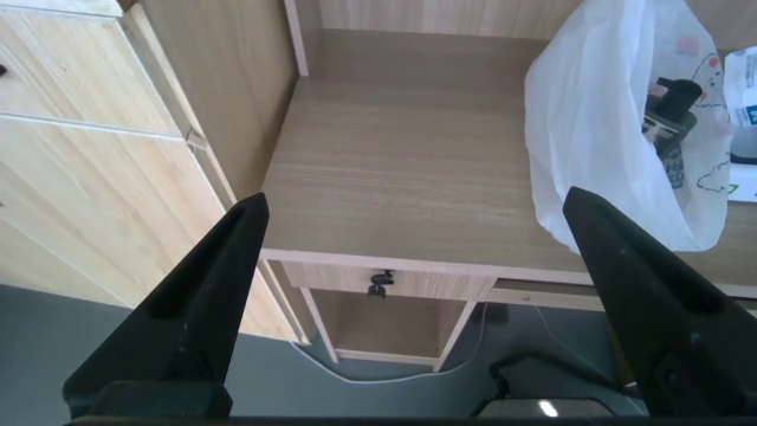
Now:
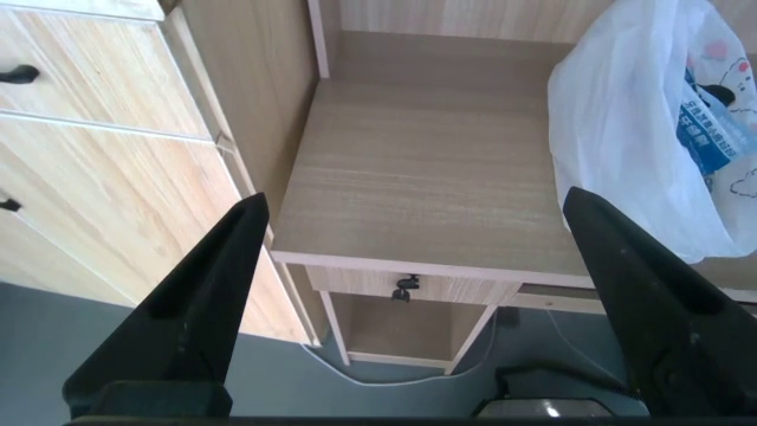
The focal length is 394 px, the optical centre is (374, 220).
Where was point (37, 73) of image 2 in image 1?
[4, 71]
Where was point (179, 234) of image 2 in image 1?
[159, 232]
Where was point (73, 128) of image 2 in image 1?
[45, 126]
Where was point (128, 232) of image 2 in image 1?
[109, 230]
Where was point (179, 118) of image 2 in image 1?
[148, 116]
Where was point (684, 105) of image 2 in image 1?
[649, 100]
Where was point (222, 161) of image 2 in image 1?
[194, 158]
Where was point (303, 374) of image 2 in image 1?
[292, 372]
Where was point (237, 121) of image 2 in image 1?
[208, 118]
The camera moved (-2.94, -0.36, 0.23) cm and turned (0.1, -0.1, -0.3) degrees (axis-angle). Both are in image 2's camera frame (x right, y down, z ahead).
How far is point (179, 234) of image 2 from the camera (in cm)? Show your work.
Same point in image 1: (159, 232)
Lens distortion: small
Without the rotation = (159, 232) rotated by (-0.1, 0.1, 0.3) degrees = (160, 232)
Shift in x = 160 - 179 = -19 px
Pixels from centre = 160 - 374 = -214 px
Depth = (focal length * move right - pixels from centre * move ahead) / shift = (394 * (-2.94) - (-214) * 0.23) / (-19) = (-1158.36 - (-49.22)) / (-19) = -1109.14 / (-19) = 58.4 cm
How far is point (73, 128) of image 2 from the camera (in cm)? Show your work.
Same point in image 1: (45, 126)
Lens distortion: small
Without the rotation = (45, 126) rotated by (-0.1, 0.1, 0.3) degrees = (47, 125)
Shift in x = 47 - 73 = -26 px
Pixels from centre = 47 - 374 = -327 px
Depth = (focal length * move right - pixels from centre * move ahead) / shift = (394 * (-2.94) - (-327) * 0.23) / (-26) = (-1158.36 - (-75.21)) / (-26) = -1083.15 / (-26) = 41.7 cm
